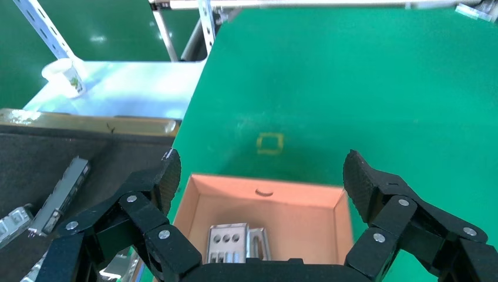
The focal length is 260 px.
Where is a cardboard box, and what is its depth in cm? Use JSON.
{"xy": [299, 210], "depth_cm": 31.2}
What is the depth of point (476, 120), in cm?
37.8
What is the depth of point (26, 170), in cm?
49.8
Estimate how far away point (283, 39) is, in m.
0.546
